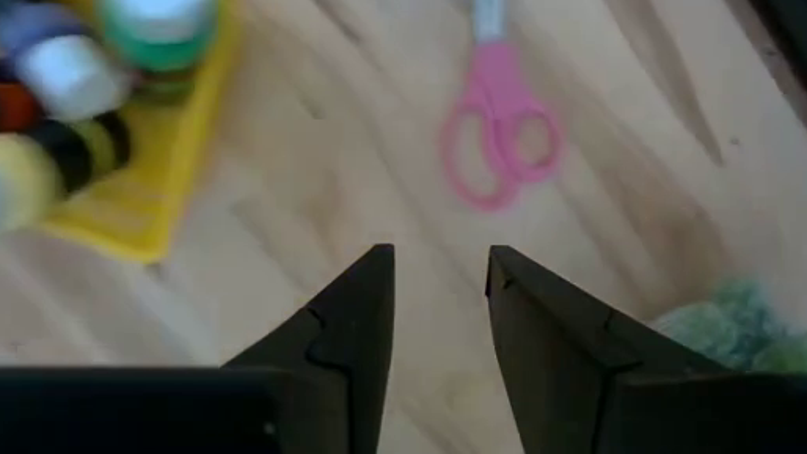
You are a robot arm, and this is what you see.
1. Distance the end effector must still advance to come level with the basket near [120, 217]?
10.6cm
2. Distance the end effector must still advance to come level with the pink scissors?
13.6cm
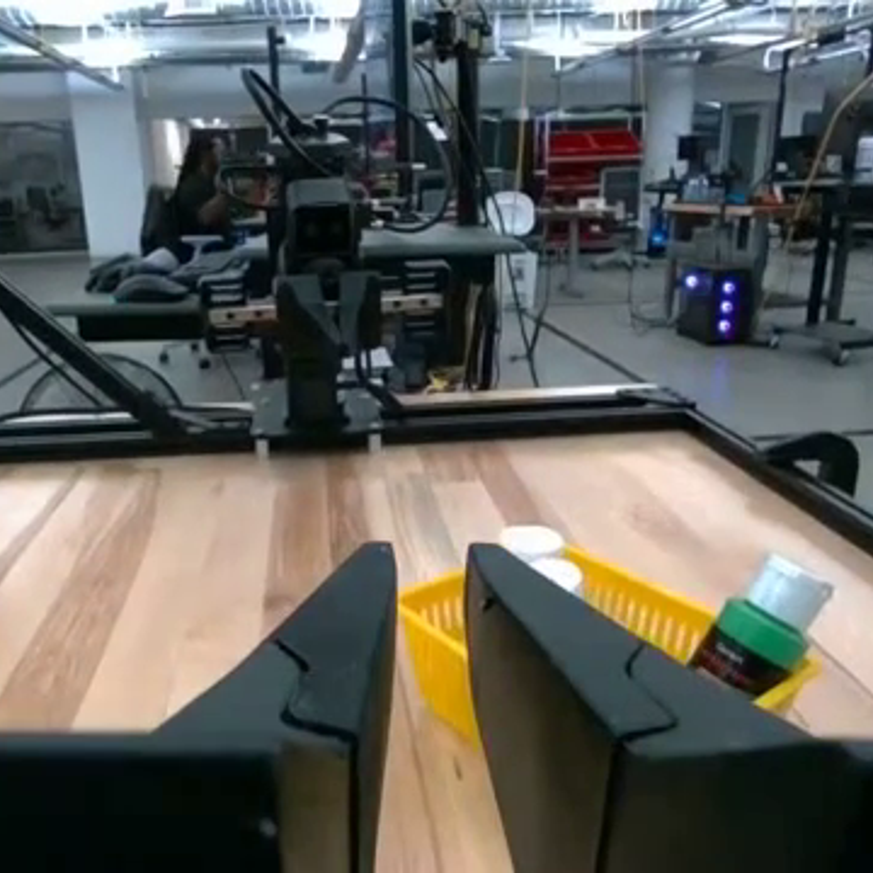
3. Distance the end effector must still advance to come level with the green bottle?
16.1cm
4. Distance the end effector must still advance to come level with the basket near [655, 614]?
22.6cm
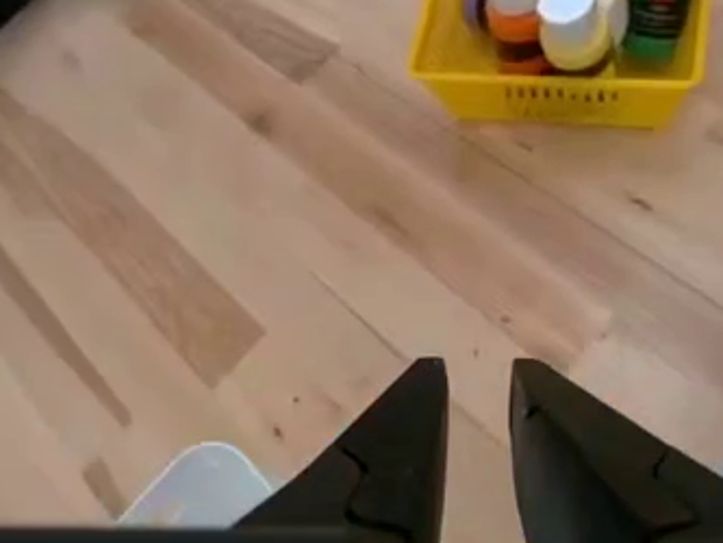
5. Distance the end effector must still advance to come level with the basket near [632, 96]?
27.3cm
